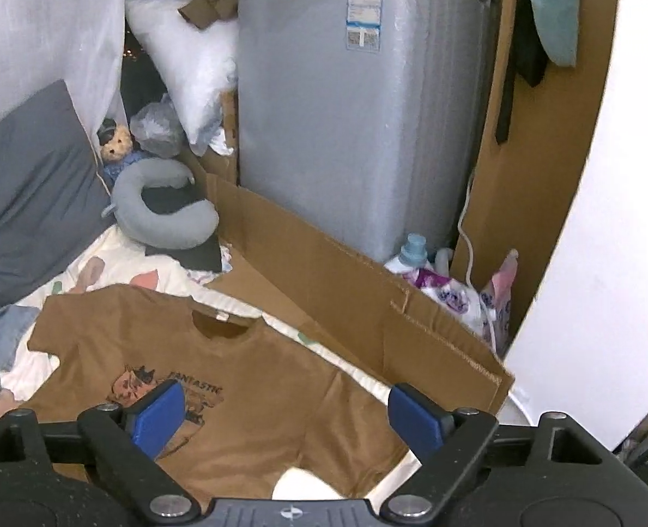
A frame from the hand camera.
Q: Straight-line distance, the spot at [322, 77] to the spot at [88, 379]? Answer in cm. Round it. Don't use digits.
A: seventy-one centimetres
Q: Estimate how far from the lens the spot at [440, 167] is. Answer in cm. Round it. Don't use digits.
A: eighty-four centimetres
Q: What depth does the camera see the spot at [56, 287] at? Answer in cm. Round it. Don't use digits.
A: eighty centimetres
Q: What's the camera's distance to the spot at [322, 77]? Answer in cm. Round it. Don't use digits.
A: seventy centimetres
Q: does the spot at [618, 230] sit closer to the lens than the spot at [473, 29] does
Write 1 for yes and 0 for no.
A: 1
